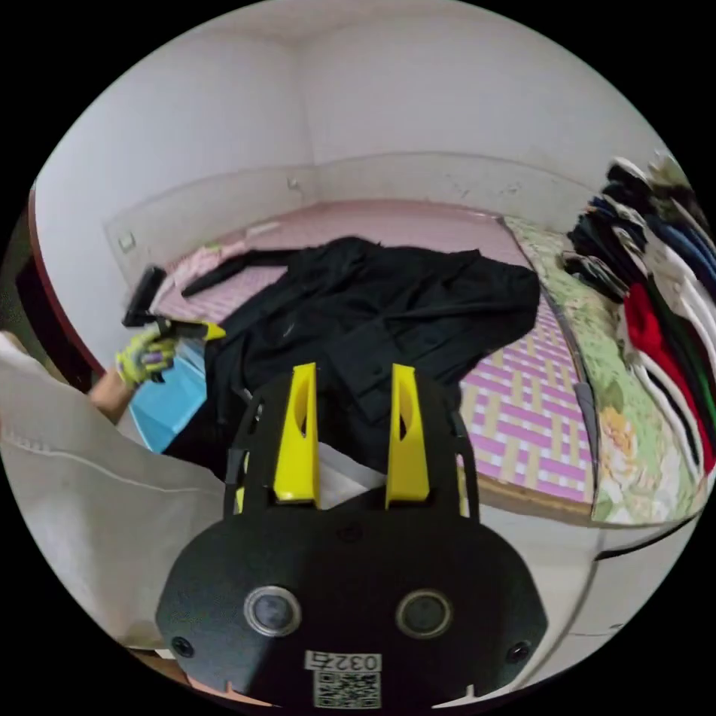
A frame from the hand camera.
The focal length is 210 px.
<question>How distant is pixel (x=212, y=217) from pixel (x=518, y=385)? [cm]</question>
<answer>Taking depth into account, pixel (x=518, y=385) and pixel (x=212, y=217) are 199.7cm apart.</answer>
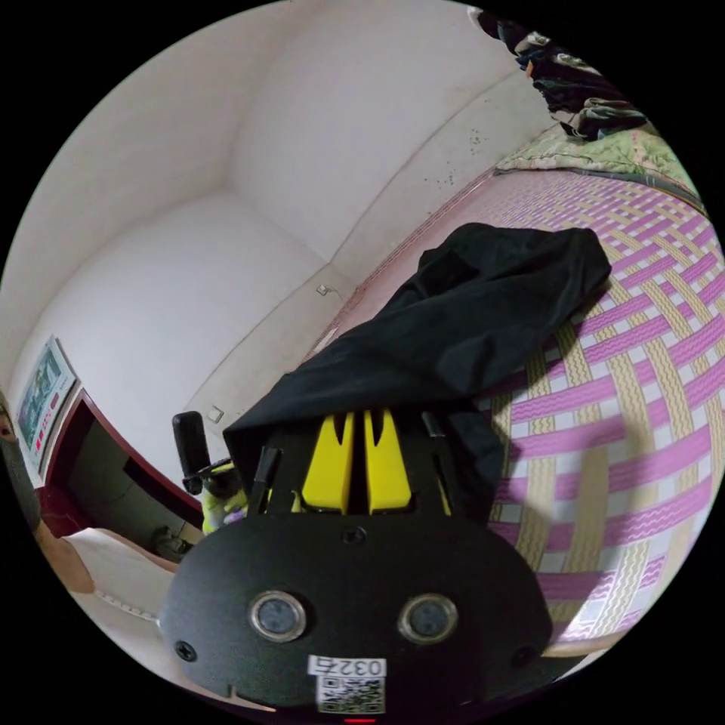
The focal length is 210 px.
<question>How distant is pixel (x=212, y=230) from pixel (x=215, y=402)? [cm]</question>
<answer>Taking depth into account, pixel (x=215, y=402) and pixel (x=212, y=230) are 175.3cm apart.</answer>
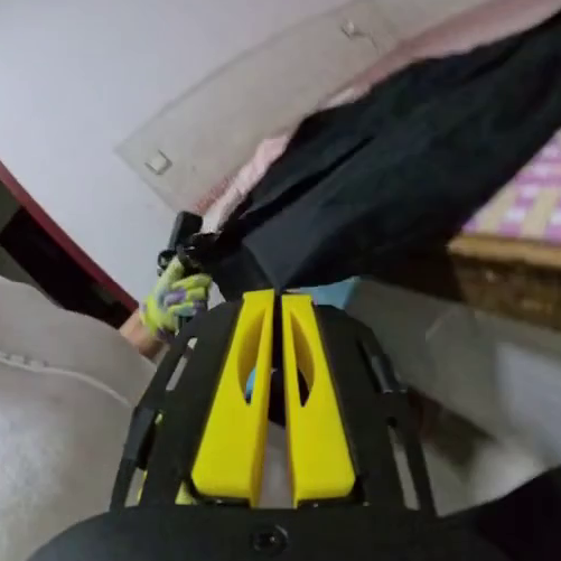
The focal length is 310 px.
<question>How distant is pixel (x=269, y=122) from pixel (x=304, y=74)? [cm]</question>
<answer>Taking depth into account, pixel (x=304, y=74) and pixel (x=269, y=122) are 44.0cm apart.</answer>
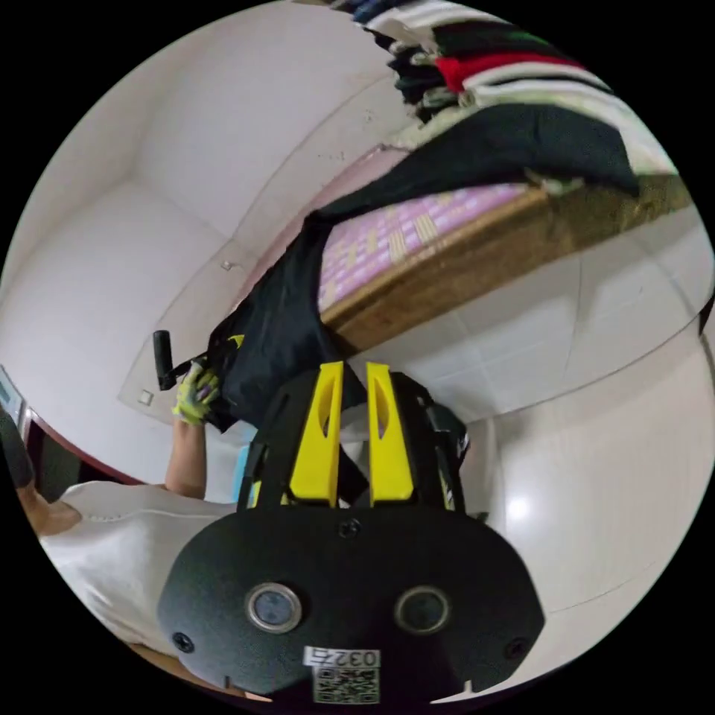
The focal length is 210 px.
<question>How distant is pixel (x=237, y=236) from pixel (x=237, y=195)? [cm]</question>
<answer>Taking depth into account, pixel (x=237, y=195) and pixel (x=237, y=236) are 50.9cm apart.</answer>
